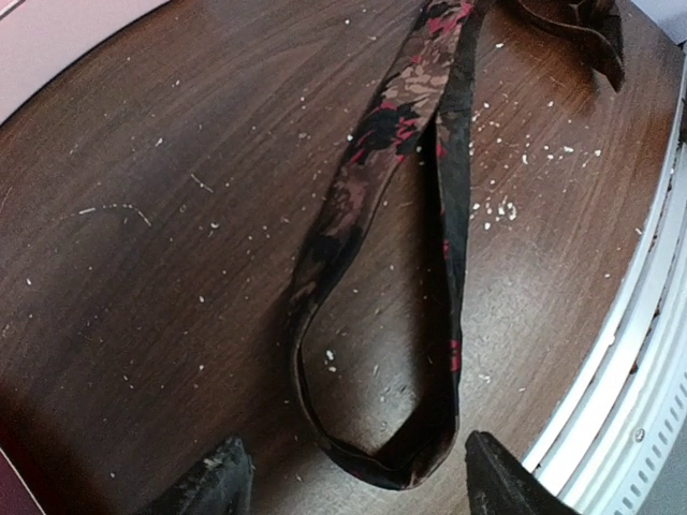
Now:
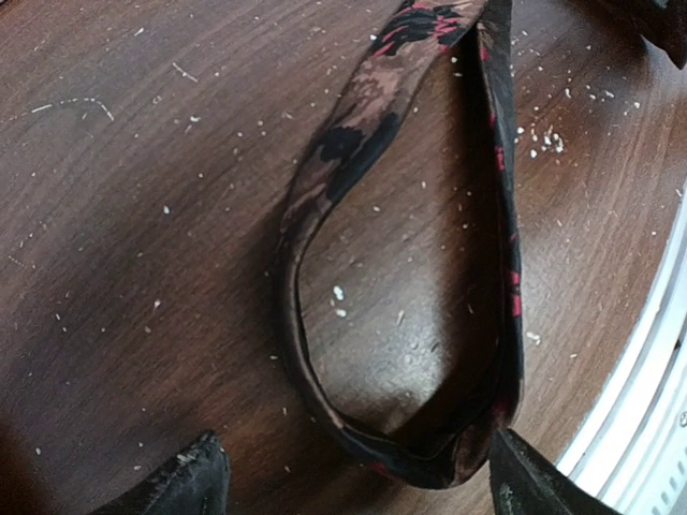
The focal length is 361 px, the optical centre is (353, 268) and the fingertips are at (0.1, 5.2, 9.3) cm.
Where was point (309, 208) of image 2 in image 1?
[304, 306]
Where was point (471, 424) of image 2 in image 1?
[427, 446]
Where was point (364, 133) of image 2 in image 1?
[340, 242]
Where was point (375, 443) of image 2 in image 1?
[355, 459]
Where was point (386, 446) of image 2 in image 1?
[364, 461]
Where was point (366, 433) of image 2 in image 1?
[352, 452]
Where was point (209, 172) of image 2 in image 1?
[231, 269]
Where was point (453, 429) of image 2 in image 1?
[415, 449]
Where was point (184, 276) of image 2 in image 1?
[219, 347]
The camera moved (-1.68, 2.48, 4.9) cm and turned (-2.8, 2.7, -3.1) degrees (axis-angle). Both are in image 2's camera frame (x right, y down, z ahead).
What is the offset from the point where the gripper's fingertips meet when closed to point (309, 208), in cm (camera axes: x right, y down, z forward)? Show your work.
Same point in image 1: (304, 306)
Lens distortion: small
Without the rotation = (304, 306) rotated by (2.8, -2.7, 3.1) degrees = (285, 285)
Disparity in y = 285 - 208 = 77 px
Pixels from centre = 285 - 268 = 17 px
Depth = (focal length * move down - pixels from centre * move ahead) / disparity = (361 * 2.48 - 17 * 4.9) / 77 = (895.28 - 83.3) / 77 = 811.98 / 77 = 10.5 cm
Right of the camera = (x - centre x) * depth / focal length = (309 - 353) * 10.5 / 361 = -1.3 cm
Down from the camera = (y - centre y) * depth / focal length = (208 - 268) * 10.5 / 361 = -1.7 cm
Offset = (right, down, depth) - fingertips = (-1.3, -1.7, 10.5) - (0.1, 5.2, 9.3) = (-1.4, -6.9, 1.2) cm
Between the fingers? no
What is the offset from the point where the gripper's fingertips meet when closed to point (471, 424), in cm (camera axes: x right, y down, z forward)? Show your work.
Same point in image 1: (427, 446)
Lens distortion: significant, but it mostly cancels in the depth
Without the rotation = (427, 446) rotated by (2.8, -2.7, 3.1) degrees = (399, 426)
Disparity in x = 399 - 471 = -72 px
Pixels from centre = 399 - 353 = 46 px
Depth = (focal length * move right - pixels from centre * move ahead) / disparity = (361 * (-1.68) - 46 * 4.9) / (-72) = (-606.48 - 225.4) / (-72) = -831.88 / (-72) = 11.6 cm
Right of the camera ≈ 4.2 cm
Down from the camera ≈ 5.5 cm
Offset = (right, down, depth) - fingertips = (4.2, 5.5, 11.6) - (0.1, 5.2, 9.3) = (4.1, 0.3, 2.3) cm
Between the fingers? no
